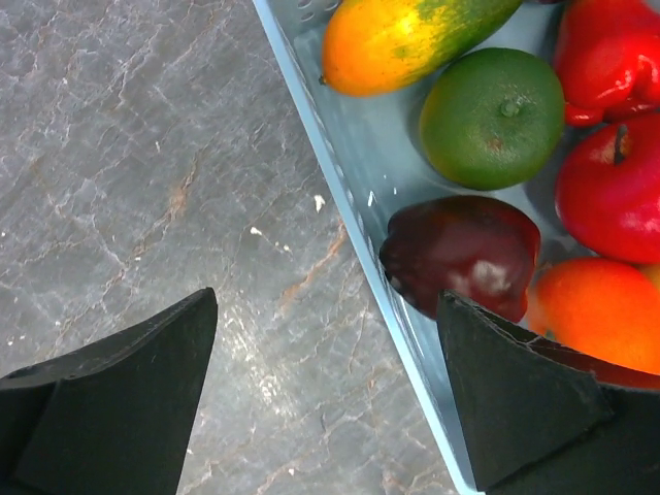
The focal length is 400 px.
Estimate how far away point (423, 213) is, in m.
0.224
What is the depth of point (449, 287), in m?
0.208
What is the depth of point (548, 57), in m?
0.250
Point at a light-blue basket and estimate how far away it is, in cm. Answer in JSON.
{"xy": [351, 144], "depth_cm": 26.2}
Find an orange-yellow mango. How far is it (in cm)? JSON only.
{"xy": [407, 35], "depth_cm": 19.5}
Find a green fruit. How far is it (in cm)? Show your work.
Pixel: (494, 116)
Opposite edges: (434, 83), (551, 153)
Apparent span = sqrt((551 - 434)^2 + (153 - 83)^2) = 136 px
Actual span: about 7.2 cm
Depth = focal length * actual span / apparent span = 400 * 7.2 / 136 = 21.2 cm
